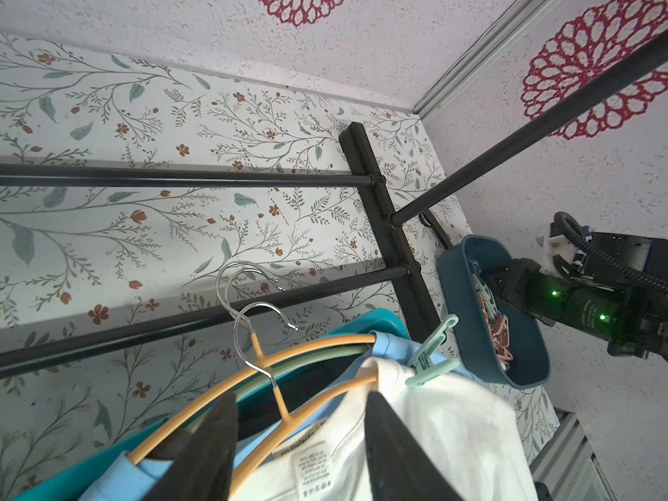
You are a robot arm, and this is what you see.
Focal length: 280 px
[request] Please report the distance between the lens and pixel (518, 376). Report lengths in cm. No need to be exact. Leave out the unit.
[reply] 53
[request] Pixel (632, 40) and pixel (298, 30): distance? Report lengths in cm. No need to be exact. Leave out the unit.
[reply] 55
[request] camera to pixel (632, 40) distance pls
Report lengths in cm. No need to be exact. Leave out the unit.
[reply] 51
